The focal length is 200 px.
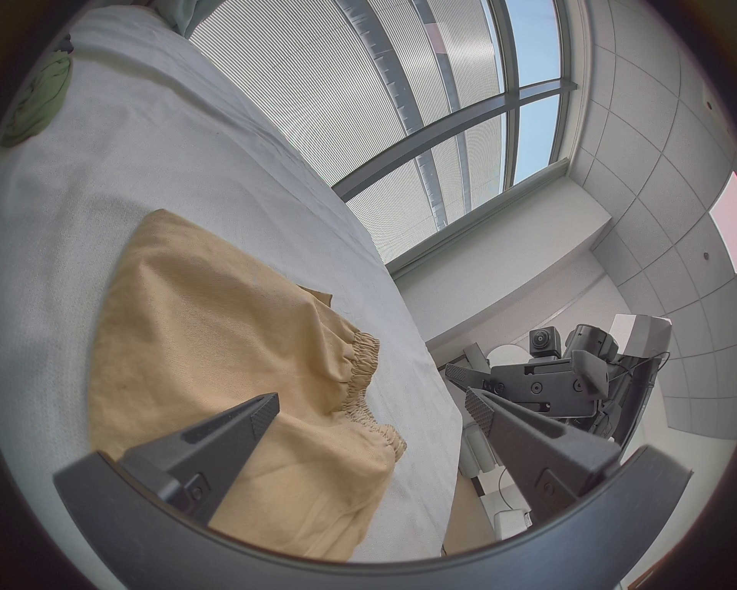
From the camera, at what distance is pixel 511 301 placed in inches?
76.82

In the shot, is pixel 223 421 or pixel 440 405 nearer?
pixel 223 421

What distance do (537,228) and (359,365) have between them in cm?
241.3

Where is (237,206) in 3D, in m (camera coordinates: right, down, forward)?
(-0.173, -0.117, 0.221)

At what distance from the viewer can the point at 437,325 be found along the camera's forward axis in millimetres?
1867

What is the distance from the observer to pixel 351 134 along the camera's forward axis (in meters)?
1.007

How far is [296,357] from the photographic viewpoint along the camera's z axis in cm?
15.3

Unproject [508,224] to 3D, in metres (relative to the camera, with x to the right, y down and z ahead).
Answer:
(1.475, -0.740, 1.756)

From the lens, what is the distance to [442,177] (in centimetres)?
140.3

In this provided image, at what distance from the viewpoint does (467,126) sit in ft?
3.395

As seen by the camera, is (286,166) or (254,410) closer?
(254,410)

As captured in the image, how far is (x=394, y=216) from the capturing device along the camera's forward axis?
1607 millimetres

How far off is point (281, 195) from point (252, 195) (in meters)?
0.110

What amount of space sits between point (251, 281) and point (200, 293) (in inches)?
1.64

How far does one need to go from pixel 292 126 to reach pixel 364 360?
123.2 cm

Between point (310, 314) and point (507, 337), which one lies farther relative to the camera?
point (507, 337)

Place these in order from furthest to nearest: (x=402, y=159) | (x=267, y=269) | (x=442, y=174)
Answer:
(x=442, y=174), (x=402, y=159), (x=267, y=269)

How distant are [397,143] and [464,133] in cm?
52.8

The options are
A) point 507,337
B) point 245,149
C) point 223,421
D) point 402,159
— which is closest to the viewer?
point 223,421

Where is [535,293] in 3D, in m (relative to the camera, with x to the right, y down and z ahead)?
(2.138, -0.022, 2.086)

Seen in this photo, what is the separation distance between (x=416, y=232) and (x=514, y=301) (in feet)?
4.825

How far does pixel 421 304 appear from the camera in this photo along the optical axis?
1968 mm

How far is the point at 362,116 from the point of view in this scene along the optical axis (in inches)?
36.52
